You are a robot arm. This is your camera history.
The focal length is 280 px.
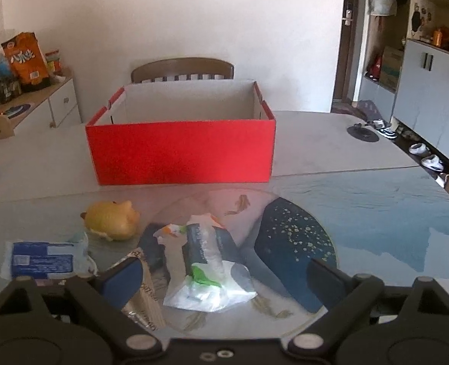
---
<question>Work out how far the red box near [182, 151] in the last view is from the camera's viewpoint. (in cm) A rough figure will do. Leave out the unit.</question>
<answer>41</answer>
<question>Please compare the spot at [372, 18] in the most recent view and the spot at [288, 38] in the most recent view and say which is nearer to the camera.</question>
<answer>spot at [288, 38] in the most recent view</answer>
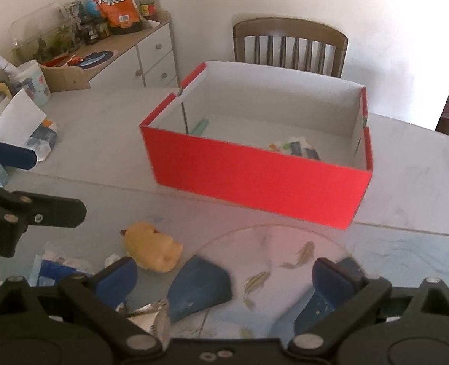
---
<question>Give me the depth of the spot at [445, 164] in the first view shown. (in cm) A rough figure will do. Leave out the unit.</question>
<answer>189</answer>
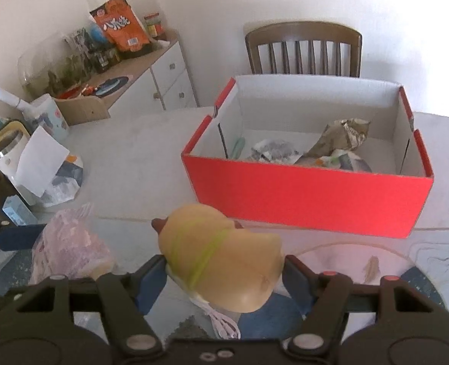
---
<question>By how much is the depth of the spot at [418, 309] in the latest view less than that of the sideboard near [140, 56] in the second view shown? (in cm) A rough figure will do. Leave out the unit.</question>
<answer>87</answer>
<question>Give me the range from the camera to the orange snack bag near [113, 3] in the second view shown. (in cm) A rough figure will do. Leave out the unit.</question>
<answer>87</answer>
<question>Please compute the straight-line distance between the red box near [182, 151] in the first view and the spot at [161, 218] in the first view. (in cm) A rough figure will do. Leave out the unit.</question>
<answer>10</answer>
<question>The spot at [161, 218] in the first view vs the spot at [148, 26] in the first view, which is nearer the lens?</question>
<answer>spot at [161, 218] in the first view</answer>
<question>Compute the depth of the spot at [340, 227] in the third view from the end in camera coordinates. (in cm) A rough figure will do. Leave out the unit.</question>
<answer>38</answer>
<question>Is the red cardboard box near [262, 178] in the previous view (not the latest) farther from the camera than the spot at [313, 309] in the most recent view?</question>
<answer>Yes.</answer>
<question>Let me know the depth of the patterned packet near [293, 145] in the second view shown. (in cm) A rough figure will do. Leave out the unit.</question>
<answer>38</answer>
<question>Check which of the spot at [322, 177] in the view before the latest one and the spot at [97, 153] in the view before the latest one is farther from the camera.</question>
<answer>spot at [97, 153] in the view before the latest one</answer>
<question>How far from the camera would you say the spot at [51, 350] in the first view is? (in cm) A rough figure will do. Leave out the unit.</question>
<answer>4</answer>
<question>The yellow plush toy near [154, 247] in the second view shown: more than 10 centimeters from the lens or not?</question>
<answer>Yes.</answer>
